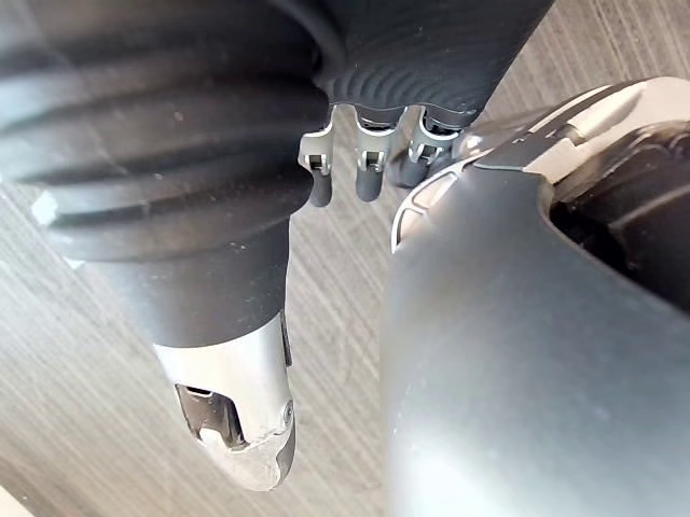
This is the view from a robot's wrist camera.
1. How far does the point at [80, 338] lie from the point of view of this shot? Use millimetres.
~856 millimetres
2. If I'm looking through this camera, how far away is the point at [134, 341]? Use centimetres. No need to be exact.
~82 centimetres
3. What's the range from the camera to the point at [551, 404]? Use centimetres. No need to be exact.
~6 centimetres
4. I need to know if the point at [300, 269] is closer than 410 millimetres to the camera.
no
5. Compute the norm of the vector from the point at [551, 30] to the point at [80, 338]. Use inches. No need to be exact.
~46 inches
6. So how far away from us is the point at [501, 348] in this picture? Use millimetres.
~75 millimetres
